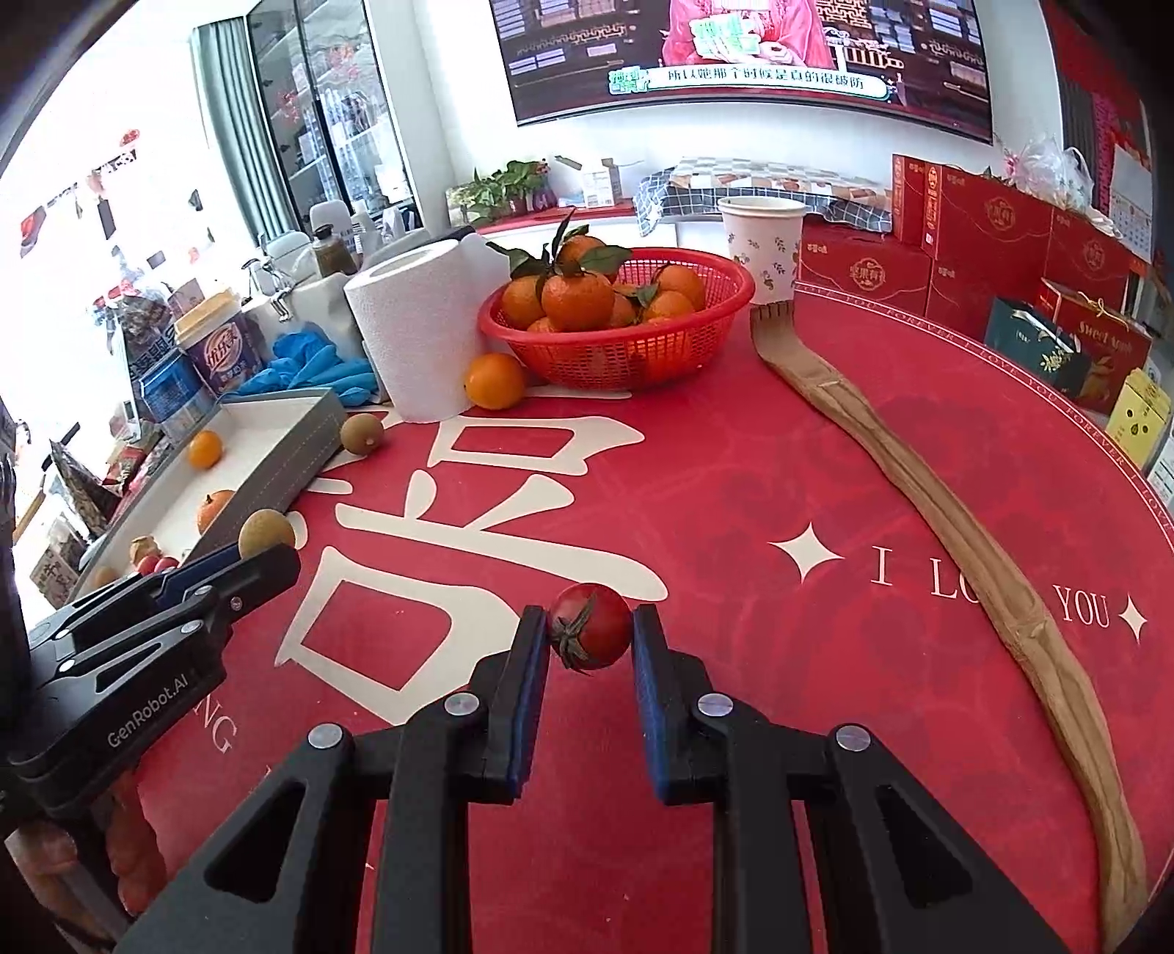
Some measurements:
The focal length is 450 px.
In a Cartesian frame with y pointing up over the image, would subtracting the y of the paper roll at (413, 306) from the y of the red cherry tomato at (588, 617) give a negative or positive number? negative
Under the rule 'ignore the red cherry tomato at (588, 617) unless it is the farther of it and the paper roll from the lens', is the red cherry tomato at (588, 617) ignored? yes
